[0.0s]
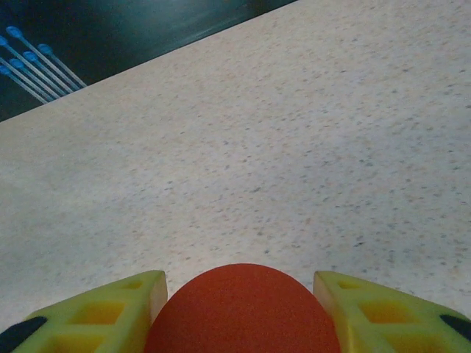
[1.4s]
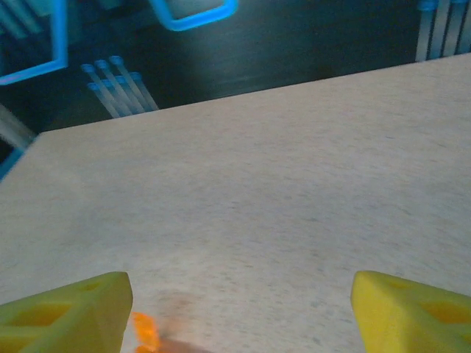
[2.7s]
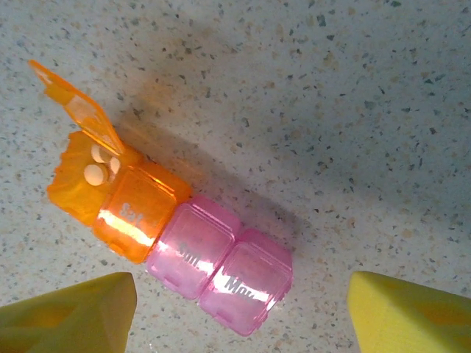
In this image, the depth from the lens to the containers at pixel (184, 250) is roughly 123 millimeters.
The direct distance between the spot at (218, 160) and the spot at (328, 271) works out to 74 millimeters.
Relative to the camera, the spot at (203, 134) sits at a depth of 136 millimeters.
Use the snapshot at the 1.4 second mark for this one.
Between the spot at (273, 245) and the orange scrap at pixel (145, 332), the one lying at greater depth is the spot at (273, 245).
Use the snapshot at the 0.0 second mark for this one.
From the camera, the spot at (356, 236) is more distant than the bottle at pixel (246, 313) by 147 millimeters.
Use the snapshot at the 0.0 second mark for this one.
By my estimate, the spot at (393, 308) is 70 millimeters from the camera.
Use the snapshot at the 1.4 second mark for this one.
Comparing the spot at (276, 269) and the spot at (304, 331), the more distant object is the spot at (276, 269).
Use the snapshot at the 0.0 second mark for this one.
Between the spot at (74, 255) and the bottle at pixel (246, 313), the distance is 332 millimeters.
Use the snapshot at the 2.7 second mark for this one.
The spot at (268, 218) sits 137 millimeters from the camera.
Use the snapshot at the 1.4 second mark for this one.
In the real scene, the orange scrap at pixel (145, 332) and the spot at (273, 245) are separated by 162 millimeters, point to point.
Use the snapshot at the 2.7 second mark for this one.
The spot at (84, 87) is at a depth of 143 millimeters.
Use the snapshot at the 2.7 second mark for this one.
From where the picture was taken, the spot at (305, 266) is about 138 millimeters away.
